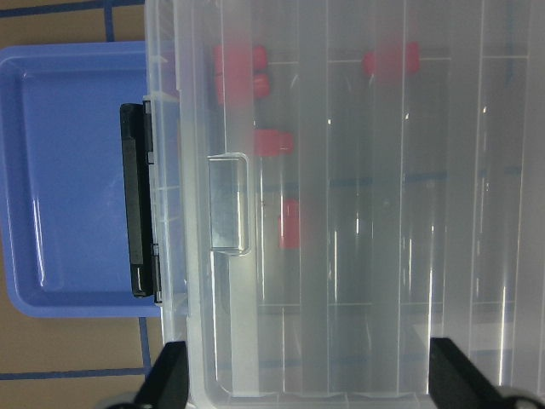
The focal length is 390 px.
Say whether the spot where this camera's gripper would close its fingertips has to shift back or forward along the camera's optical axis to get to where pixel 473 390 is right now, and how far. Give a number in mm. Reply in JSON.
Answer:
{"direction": "back", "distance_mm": 49}

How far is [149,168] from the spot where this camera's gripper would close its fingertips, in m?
0.228

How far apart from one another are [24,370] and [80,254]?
185 millimetres

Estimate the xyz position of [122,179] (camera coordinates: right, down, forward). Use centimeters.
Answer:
(-19.1, -3.4, 49.4)

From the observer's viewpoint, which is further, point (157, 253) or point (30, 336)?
point (30, 336)

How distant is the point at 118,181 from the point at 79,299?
0.161m

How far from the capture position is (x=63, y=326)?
0.524 meters

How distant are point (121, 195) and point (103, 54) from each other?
0.552ft

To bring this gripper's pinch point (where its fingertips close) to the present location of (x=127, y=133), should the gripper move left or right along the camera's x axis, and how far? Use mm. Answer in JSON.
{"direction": "left", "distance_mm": 141}

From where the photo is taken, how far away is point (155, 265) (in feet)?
1.125

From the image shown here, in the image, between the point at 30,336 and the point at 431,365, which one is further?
the point at 30,336

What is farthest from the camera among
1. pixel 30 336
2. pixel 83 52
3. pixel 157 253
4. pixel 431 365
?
pixel 30 336

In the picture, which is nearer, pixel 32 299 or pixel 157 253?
pixel 157 253

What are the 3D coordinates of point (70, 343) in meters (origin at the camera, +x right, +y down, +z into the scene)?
(-0.274, 0.184, 0.528)

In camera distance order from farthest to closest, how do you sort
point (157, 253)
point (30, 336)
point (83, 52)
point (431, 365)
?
1. point (30, 336)
2. point (83, 52)
3. point (157, 253)
4. point (431, 365)

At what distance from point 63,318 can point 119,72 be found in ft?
1.072

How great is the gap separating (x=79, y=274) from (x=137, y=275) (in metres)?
0.204

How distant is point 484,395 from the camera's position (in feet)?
0.361

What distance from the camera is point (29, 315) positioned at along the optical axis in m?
0.500

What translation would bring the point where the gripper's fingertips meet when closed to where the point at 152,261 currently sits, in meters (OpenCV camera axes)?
(-0.119, -0.009, 0.184)

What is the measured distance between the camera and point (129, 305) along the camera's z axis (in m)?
0.500

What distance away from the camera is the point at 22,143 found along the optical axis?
0.492 meters

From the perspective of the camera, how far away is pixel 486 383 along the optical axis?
0.363 ft

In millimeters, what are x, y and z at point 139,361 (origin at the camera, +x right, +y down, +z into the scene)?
(-181, 208, 529)

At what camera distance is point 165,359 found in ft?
0.430

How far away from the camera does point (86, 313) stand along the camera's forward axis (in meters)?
0.501

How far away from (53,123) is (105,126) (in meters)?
0.066
